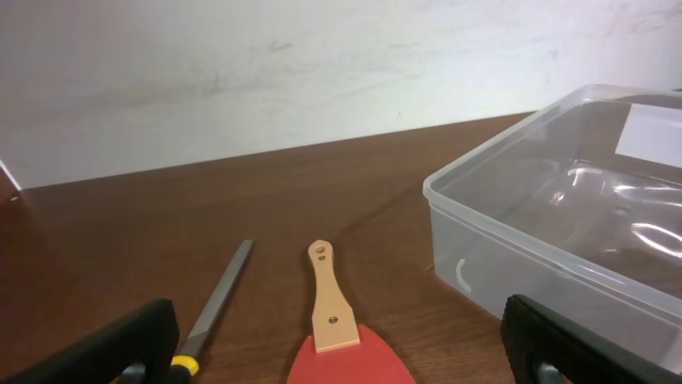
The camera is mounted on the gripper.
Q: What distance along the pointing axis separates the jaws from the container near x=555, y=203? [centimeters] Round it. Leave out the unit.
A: 28
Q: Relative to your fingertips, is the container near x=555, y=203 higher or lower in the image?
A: higher
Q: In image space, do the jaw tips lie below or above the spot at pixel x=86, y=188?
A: below
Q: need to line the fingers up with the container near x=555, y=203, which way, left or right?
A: right
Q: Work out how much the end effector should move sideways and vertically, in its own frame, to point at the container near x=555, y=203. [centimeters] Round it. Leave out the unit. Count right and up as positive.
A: 24, -11
